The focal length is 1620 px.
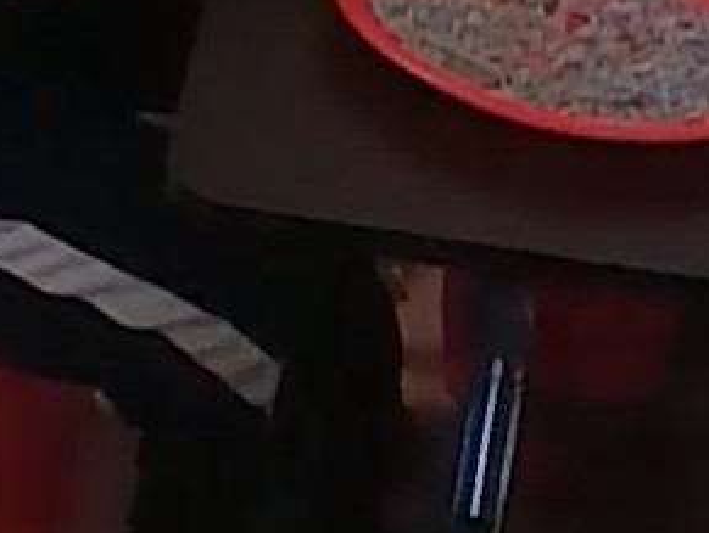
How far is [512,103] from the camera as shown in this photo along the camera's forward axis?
75.4 cm

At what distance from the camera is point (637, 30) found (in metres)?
0.845

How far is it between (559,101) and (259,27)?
156 millimetres

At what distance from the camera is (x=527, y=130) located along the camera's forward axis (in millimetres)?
759

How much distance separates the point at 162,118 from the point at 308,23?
125mm

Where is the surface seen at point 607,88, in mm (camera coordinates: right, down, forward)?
(121, -85, 790)

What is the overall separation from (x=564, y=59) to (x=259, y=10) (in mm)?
152

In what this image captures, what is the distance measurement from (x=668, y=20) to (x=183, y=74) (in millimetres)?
255

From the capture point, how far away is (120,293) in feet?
3.237

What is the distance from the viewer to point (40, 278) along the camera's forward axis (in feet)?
3.246

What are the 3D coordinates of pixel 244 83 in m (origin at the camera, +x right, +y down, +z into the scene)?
(-0.058, -0.096, 0.850)

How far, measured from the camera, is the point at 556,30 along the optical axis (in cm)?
83.0

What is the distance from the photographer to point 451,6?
0.830m

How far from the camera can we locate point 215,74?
33.52 inches

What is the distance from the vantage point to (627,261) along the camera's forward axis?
0.698 m

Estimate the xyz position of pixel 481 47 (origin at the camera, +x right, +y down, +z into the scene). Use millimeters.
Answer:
(62, -108, 809)
